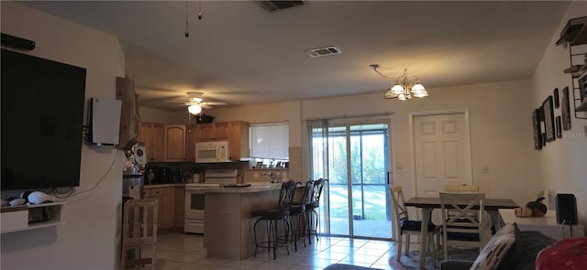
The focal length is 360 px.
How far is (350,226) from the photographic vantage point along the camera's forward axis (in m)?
6.11

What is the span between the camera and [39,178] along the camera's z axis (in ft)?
8.80

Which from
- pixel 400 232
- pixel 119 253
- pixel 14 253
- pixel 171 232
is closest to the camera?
pixel 14 253

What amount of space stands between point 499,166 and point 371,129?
196cm

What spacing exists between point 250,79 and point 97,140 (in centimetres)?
228

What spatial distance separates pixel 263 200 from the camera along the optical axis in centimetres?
528

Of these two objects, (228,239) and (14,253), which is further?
(228,239)

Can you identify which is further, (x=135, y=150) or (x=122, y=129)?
(x=135, y=150)

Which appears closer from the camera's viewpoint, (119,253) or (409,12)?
(409,12)

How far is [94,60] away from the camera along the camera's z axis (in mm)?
3182

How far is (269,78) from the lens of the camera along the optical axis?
16.1ft

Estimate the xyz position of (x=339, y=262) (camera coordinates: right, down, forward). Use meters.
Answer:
(0.57, 1.57, 4.47)

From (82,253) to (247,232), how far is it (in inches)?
84.6

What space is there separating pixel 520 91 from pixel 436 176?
1671 millimetres

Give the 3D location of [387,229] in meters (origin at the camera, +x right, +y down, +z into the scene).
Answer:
(1.61, 1.62, 6.23)

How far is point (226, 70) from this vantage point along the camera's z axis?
447 centimetres

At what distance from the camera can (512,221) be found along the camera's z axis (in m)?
2.89

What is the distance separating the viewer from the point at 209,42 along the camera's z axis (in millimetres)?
3453

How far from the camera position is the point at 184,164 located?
25.2ft

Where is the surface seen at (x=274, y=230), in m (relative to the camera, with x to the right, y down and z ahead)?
(-0.27, 1.39, 5.30)

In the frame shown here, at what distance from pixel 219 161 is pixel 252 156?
642mm

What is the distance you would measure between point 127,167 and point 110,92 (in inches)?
82.5

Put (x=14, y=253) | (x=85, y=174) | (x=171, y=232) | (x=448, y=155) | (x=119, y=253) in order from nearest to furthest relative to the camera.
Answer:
(x=14, y=253) < (x=85, y=174) < (x=119, y=253) < (x=448, y=155) < (x=171, y=232)
